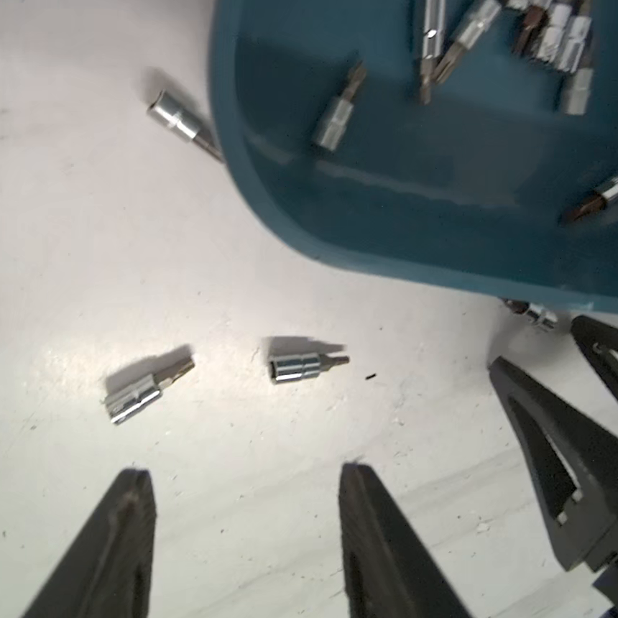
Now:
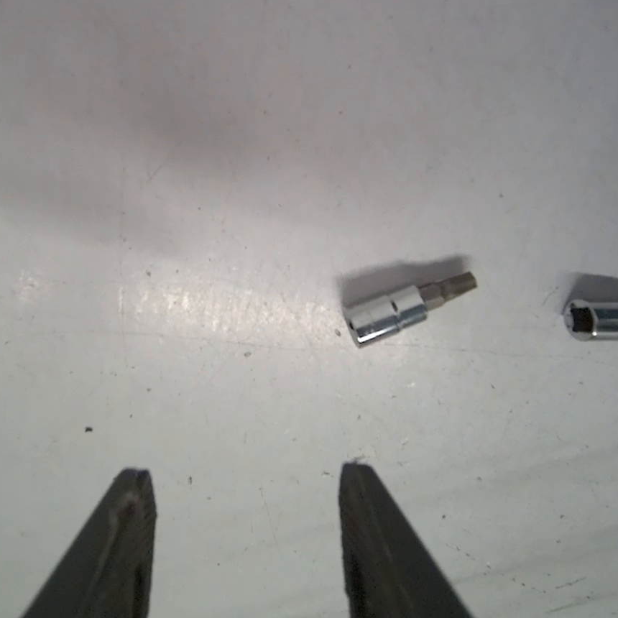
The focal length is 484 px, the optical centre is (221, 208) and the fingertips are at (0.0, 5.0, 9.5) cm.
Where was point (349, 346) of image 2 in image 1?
[113, 411]
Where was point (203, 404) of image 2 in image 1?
[5, 471]
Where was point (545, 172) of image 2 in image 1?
[225, 275]
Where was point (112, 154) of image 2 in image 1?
out of view
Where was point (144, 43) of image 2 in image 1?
out of view
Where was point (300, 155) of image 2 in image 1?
[45, 283]
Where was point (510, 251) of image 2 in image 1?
[217, 328]
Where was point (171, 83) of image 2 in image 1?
out of view
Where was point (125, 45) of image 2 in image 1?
out of view
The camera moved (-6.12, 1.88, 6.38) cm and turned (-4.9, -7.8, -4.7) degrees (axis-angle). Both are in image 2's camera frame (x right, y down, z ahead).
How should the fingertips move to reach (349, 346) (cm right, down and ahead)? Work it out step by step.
In image 1: (113, 411)
Lens distortion: small
With the camera's turn undone = (113, 411) rotated by (4.9, 7.8, 4.7) degrees = (169, 354)
Shift in x = 169 - 349 = -180 px
Pixels from centre = 169 - 221 = -52 px
Depth = (focal length * move right - pixels from centre * move ahead) / shift = (484 * (-6.12) - (-52) * 6.38) / (-180) = (-2962.08 - (-331.76)) / (-180) = -2630.32 / (-180) = 14.6 cm
Right of the camera ~ 3.9 cm
Down from the camera ~ 3.9 cm
Offset = (right, down, depth) - fingertips = (3.9, 3.9, 14.6) - (0.0, 5.0, 9.5) = (3.9, -1.1, 5.1) cm
Between the fingers? no
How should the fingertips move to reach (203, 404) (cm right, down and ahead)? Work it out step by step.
In image 1: (5, 471)
Lens distortion: small
With the camera's turn undone = (5, 471) rotated by (4.9, 7.8, 4.7) degrees = (69, 394)
Shift in x = 69 - 203 = -134 px
Pixels from centre = 69 - 221 = -152 px
Depth = (focal length * move right - pixels from centre * move ahead) / shift = (484 * (-6.12) - (-152) * 6.38) / (-134) = (-2962.08 - (-969.76)) / (-134) = -1992.32 / (-134) = 14.9 cm
Right of the camera ~ -0.6 cm
Down from the camera ~ 5.7 cm
Offset = (right, down, depth) - fingertips = (-0.6, 5.7, 14.9) - (0.0, 5.0, 9.5) = (-0.6, 0.7, 5.4) cm
Between the fingers? no
